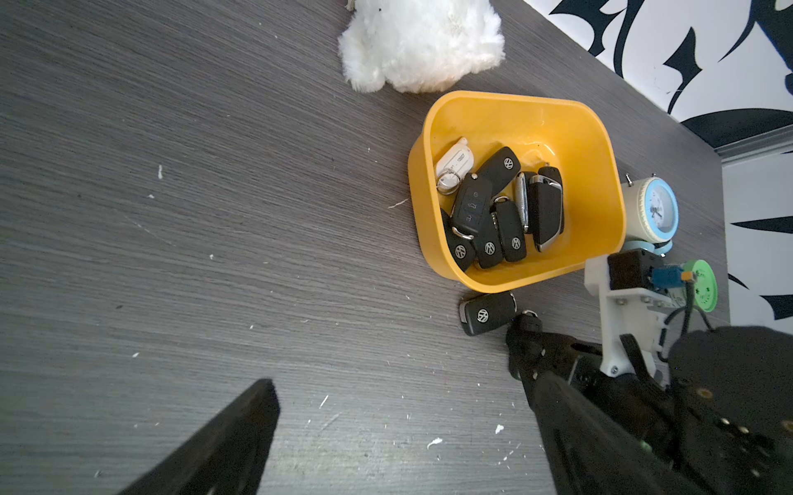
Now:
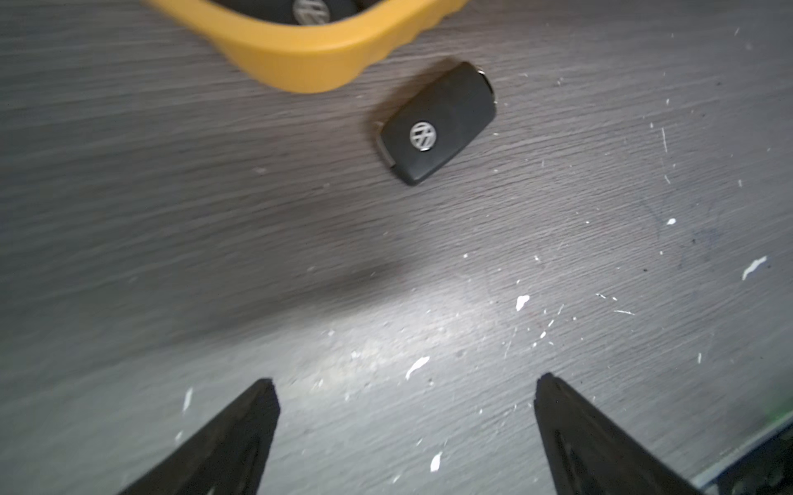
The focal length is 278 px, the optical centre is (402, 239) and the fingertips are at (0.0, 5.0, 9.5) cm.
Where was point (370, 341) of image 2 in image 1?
[418, 412]
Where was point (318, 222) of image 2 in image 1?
[419, 333]
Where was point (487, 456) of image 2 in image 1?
out of view
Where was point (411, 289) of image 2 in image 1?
[448, 391]
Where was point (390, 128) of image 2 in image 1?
[470, 305]
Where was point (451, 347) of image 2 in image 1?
[455, 439]
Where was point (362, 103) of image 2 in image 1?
[458, 286]
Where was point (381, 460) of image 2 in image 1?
out of view
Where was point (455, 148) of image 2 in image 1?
[493, 326]
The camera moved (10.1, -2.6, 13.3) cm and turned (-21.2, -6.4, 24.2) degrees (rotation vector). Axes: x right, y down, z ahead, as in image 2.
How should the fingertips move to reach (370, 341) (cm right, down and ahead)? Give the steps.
Match in image 1: (418, 412)
Lens distortion: small
Corrected for the turn = (418, 412) rotated by (21.2, 6.4, -24.2) degrees = (487, 272)
Parallax in x = 487 - 370 = 117 px
Pixels from centre = 487 - 402 = 85 px
Depth = (focal length * move right - pixels from centre * move ahead) / parallax = (278 * 10.1 - 85 * 13.3) / 117 = (2807.8 - 1130.5) / 117 = 1677.3 / 117 = 14.3 cm
Right of the camera ≈ -1.7 cm
Down from the camera ≈ 5.0 cm
Offset = (right, down, depth) - fingertips = (-1.7, 5.0, 14.3) - (0.0, 5.0, 9.5) = (-1.7, 0.0, 4.8) cm
Between the fingers? no
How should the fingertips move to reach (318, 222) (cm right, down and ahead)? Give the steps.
Match in image 1: (419, 333)
Lens distortion: small
Corrected for the turn = (419, 333) rotated by (21.2, 6.4, -24.2) degrees = (463, 209)
Parallax in x = 463 - 318 = 145 px
Pixels from centre = 463 - 402 = 61 px
Depth = (focal length * move right - pixels from centre * move ahead) / parallax = (278 * 10.1 - 61 * 13.3) / 145 = (2807.8 - 811.3) / 145 = 1996.5 / 145 = 13.8 cm
Right of the camera = (x - centre x) * depth / focal length = (318 - 402) * 13.8 / 278 = -4.2 cm
Down from the camera = (y - centre y) * depth / focal length = (222 - 239) * 13.8 / 278 = -0.8 cm
Offset = (right, down, depth) - fingertips = (-4.2, -0.8, 13.8) - (0.0, 5.0, 9.5) = (-4.2, -5.8, 4.3) cm
Between the fingers? no
